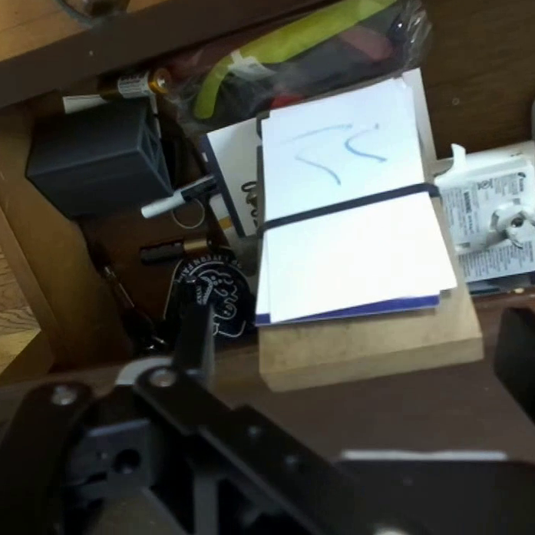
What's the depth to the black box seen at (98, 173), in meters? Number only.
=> 0.328
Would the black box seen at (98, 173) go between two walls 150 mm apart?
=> yep
